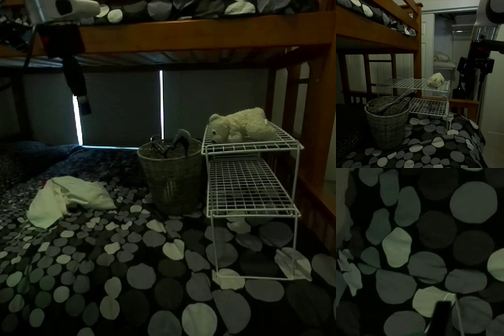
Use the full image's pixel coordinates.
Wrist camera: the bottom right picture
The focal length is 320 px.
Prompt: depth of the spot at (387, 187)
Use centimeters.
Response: roughly 71.5 centimeters

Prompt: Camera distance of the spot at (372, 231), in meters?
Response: roughly 0.749 meters

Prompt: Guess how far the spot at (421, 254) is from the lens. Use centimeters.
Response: roughly 66.0 centimeters

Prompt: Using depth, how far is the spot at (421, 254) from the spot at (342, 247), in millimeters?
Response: roughly 333 millimeters

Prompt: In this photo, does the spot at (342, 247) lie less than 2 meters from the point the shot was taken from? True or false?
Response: true

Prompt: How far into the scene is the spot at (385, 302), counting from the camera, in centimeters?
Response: roughly 72.9 centimeters

